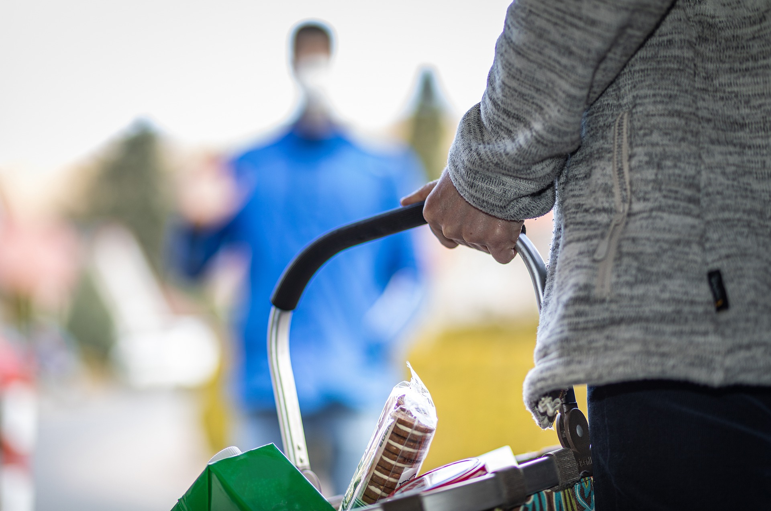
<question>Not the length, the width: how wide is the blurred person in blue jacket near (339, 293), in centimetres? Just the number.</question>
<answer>51.9</answer>
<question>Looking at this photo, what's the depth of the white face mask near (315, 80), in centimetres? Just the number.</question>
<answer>238.6</answer>
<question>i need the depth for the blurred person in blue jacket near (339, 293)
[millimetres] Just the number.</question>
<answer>2164</answer>
